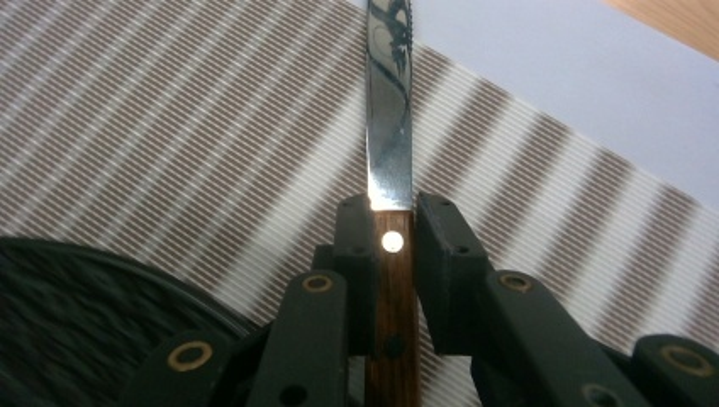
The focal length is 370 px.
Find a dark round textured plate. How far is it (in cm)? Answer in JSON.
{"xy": [94, 307], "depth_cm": 8.8}
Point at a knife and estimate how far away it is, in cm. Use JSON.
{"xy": [392, 360], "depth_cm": 8.5}
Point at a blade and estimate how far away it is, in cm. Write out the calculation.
Pixel: (385, 182)
Edge pixels: (367, 105), (409, 105)
Apparent span = 409 - 367 = 42 px
Actual span ~ 1.1 cm
Depth = focal length * actual span / apparent span = 370 * 1.1 / 42 = 9.7 cm
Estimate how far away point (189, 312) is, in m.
0.09
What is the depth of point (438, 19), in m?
0.13
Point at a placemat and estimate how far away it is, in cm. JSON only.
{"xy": [183, 139], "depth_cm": 11.7}
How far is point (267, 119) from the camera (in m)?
0.12
